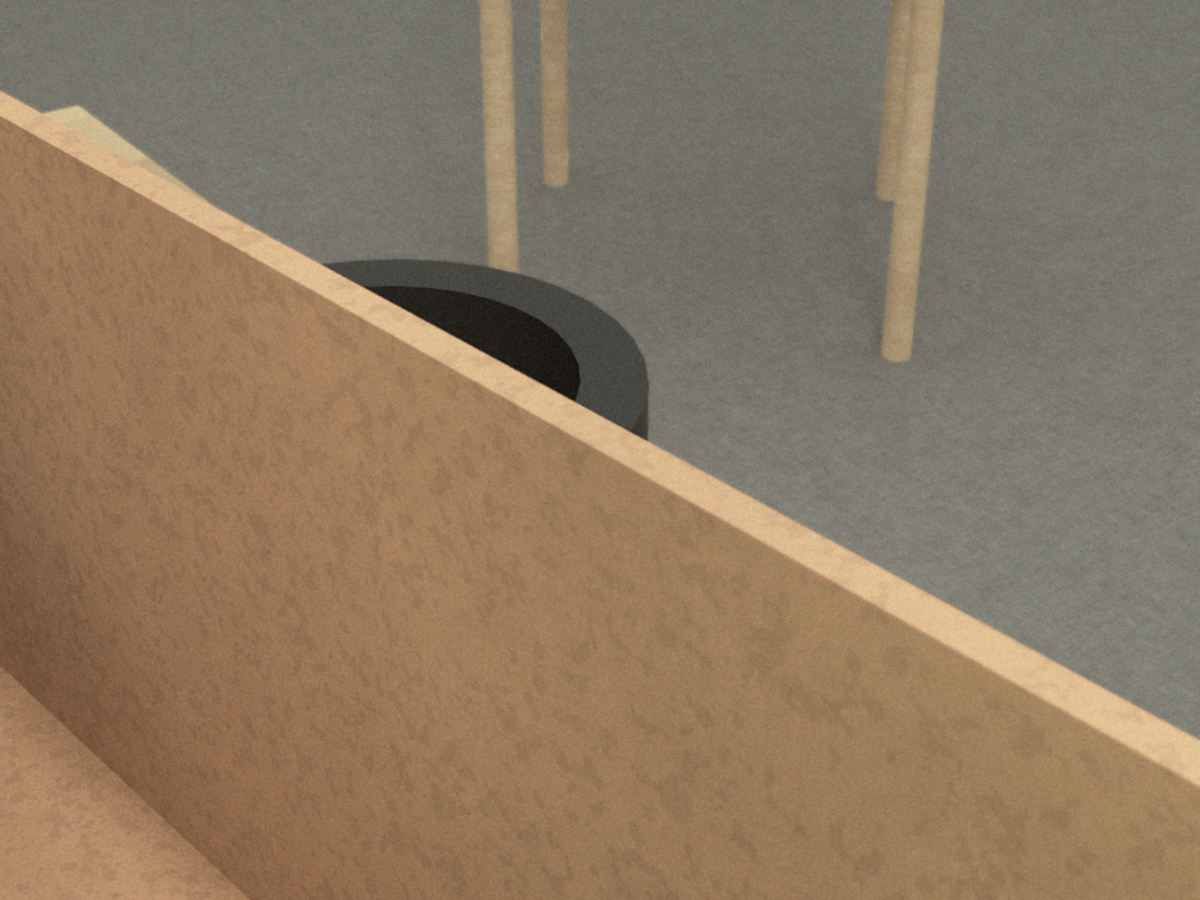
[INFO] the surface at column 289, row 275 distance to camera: 8.5 inches
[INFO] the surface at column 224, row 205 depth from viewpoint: 83.7 inches
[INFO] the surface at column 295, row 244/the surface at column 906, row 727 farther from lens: the surface at column 295, row 244
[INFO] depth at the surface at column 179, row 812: 11.9 inches
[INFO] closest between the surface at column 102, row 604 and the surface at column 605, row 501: the surface at column 605, row 501
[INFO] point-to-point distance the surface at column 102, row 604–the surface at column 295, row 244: 70.0 inches
